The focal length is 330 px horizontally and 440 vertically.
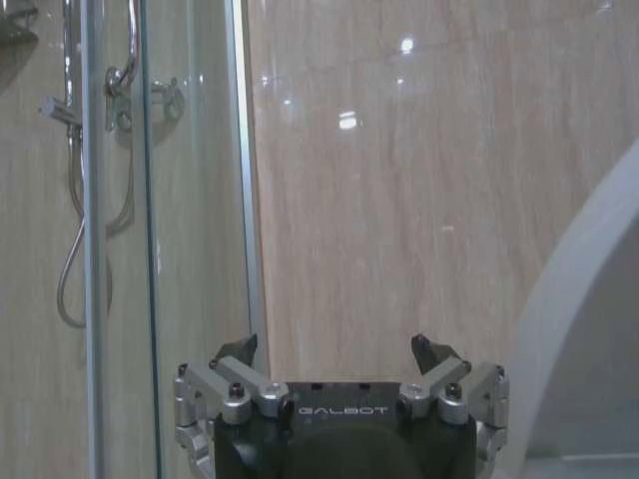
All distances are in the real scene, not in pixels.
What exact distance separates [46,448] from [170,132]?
808 mm

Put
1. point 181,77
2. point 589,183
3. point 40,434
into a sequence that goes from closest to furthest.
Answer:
point 181,77, point 589,183, point 40,434

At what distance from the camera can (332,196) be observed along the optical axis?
2.657 feet

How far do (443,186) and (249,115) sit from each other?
1.634ft

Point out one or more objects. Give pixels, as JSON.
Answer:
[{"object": "glass shower door", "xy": [161, 230]}]

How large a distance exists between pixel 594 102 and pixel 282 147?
0.737m

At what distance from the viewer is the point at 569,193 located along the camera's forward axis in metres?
0.738

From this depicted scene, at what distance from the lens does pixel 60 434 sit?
87.3 cm

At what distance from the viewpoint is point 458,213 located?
76.5 cm

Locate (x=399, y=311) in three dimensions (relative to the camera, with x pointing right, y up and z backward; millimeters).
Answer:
(191, -120, -784)

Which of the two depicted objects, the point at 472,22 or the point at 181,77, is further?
the point at 472,22

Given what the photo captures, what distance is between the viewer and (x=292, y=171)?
0.827m

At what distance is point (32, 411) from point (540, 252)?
1329mm

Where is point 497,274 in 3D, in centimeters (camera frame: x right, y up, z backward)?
(41.3, -5.1, -75.2)

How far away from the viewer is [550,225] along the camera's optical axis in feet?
2.441

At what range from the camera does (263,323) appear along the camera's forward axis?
0.804 meters

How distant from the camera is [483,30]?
777 millimetres

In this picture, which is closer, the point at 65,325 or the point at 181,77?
the point at 181,77
